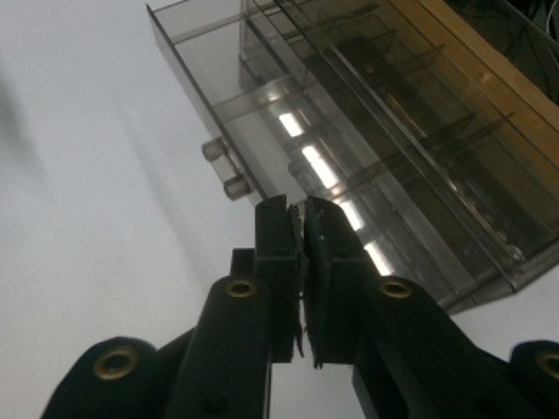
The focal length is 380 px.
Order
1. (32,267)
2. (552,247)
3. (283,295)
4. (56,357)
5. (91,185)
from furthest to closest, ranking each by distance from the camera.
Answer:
1. (91,185)
2. (32,267)
3. (56,357)
4. (552,247)
5. (283,295)

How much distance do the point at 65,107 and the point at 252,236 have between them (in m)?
0.187

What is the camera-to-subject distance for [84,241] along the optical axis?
251 millimetres

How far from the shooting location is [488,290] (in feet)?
0.532

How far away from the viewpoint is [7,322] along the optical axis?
0.224 m

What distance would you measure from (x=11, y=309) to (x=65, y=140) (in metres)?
0.129

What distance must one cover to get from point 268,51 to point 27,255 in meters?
0.213

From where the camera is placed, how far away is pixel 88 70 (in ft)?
1.032

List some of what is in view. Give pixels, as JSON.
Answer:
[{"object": "lowest drawer", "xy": [238, 114]}]

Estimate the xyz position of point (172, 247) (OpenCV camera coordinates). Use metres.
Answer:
(-0.074, 0.026, 0.257)

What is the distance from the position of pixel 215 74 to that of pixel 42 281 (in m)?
0.205

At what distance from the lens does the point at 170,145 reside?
0.956 ft

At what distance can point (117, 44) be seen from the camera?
0.331m

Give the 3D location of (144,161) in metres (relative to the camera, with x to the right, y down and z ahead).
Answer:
(-0.103, -0.036, 0.283)

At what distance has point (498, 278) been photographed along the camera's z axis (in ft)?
0.526

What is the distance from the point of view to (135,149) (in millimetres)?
287

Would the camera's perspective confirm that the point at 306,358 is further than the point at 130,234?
No

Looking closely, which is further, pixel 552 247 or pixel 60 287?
pixel 60 287
